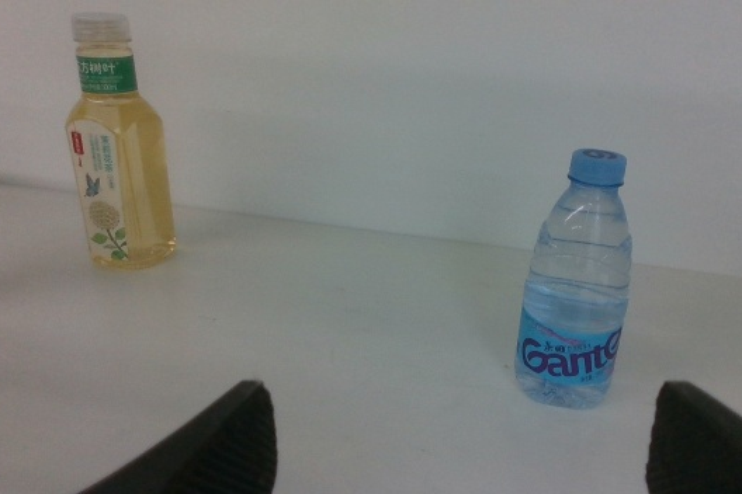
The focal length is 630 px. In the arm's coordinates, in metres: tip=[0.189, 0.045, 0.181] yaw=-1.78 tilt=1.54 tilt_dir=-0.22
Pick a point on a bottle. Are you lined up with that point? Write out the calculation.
Bottle: pixel (579, 274)
Going straight down, the gripper lands: below the picture
Gap right in the picture ≈ 0.085 m
Gap up in the picture ≈ 0.245 m
Picture right, in the arm's axes = (cos(yaw), sin(yaw)) = (cos(-1.78), sin(-1.78)) = (-0.208, -0.978)
Picture up, in the arm's axes = (-sin(yaw), cos(yaw)) = (0.978, -0.208)
Move = gap right × picture right + gap up × picture up = 0.085 × (-0.208, -0.978) + 0.245 × (0.978, -0.208) = (0.222, -0.134) m
New position = tip + move = (0.189, 0.045) + (0.222, -0.134) = (0.411, -0.089) m
Distance to move = √(0.222² + (-0.134)²) = 0.259 m
Lined up (within 0.02 m)? 0.259 ≥ 0.02, so no
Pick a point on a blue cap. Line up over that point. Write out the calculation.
Blue cap: pixel (597, 166)
Going straight down, the gripper lands: below the picture
Gap right in the picture ≈ 0.085 m
Gap up in the picture ≈ 0.245 m
Picture right, in the arm's axes = (cos(yaw), sin(yaw)) = (cos(-1.78), sin(-1.78)) = (-0.208, -0.978)
Picture up, in the arm's axes = (-sin(yaw), cos(yaw)) = (0.978, -0.208)
Move = gap right × picture right + gap up × picture up = 0.085 × (-0.208, -0.978) + 0.245 × (0.978, -0.208) = (0.222, -0.134) m
New position = tip + move = (0.189, 0.045) + (0.222, -0.134) = (0.411, -0.089) m
Distance to move = √(0.222² + (-0.134)²) = 0.259 m
Lined up already (within 0.02 m)? 0.259 ≥ 0.02, so no
